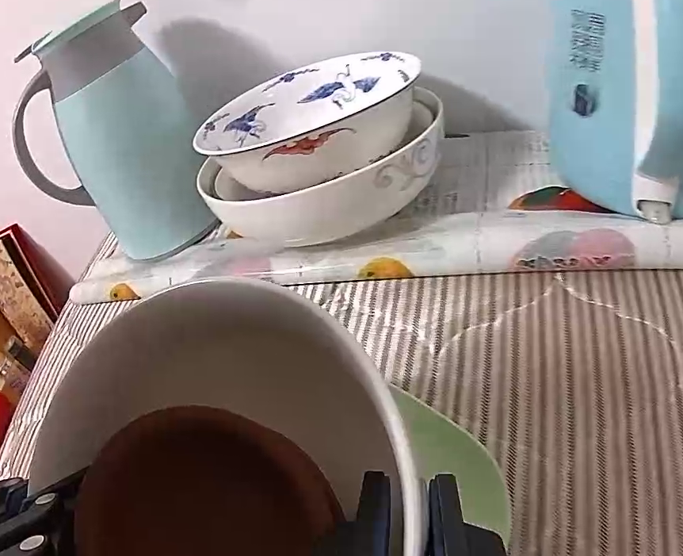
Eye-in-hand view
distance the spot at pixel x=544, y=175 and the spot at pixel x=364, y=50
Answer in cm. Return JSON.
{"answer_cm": 19.9}
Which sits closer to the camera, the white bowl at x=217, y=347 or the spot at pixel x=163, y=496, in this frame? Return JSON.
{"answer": "spot at pixel x=163, y=496"}
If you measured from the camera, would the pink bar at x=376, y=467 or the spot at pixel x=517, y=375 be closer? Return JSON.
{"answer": null}
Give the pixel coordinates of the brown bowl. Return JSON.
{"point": [201, 514]}
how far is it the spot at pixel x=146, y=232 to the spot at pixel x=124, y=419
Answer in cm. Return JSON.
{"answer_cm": 32.1}
